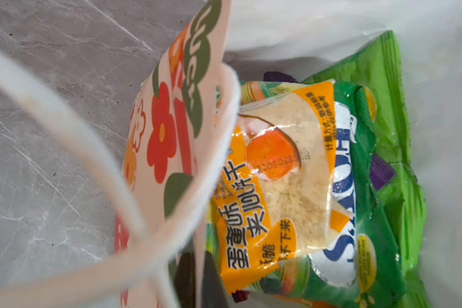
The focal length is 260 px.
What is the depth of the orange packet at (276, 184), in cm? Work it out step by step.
True size ≈ 7.5 cm
Edge pixels: (266, 99), (286, 259)
Size in the image = √((286 − 266)² + (259 − 99)²) = 161 px
Distance = focal length × true size / size in the image = 260 × 7.5 / 161 = 12.1 cm
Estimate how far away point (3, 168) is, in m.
0.325
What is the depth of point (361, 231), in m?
0.150
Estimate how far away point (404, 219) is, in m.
0.145
